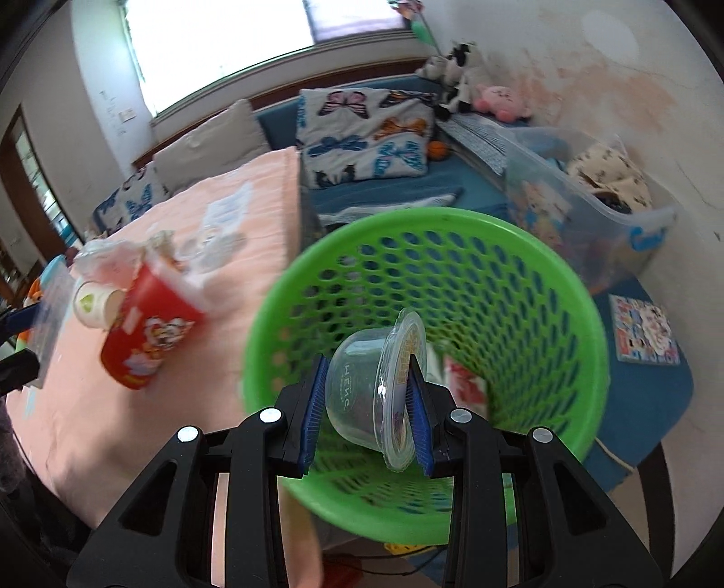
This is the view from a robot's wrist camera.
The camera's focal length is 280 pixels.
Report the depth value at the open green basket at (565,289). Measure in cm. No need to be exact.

I'd say 18 cm.

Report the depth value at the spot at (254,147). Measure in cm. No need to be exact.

I'd say 105 cm.

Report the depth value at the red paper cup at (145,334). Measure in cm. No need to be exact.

I'd say 17 cm.

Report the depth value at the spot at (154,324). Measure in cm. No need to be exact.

I'd say 18 cm.

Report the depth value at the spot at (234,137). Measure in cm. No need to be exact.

I'd say 99 cm.

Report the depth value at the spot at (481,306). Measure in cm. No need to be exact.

I'd say 30 cm.

